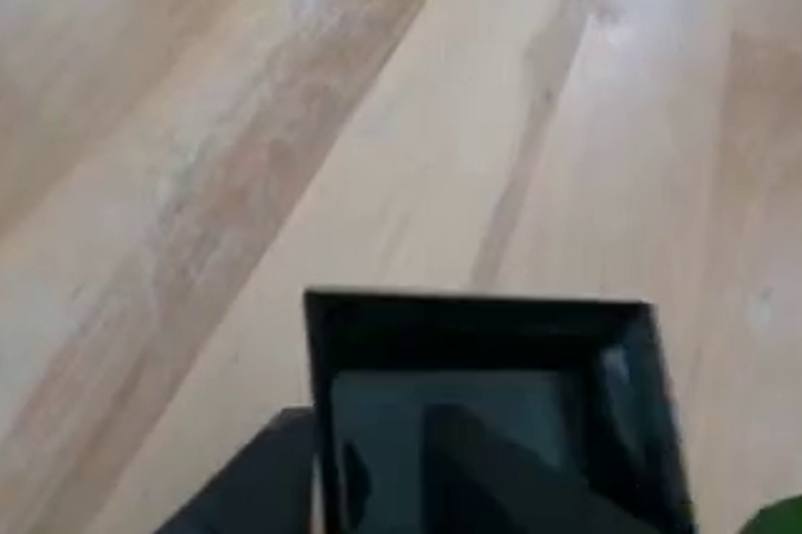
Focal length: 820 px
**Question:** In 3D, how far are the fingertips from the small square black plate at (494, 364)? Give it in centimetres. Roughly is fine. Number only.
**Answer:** 3

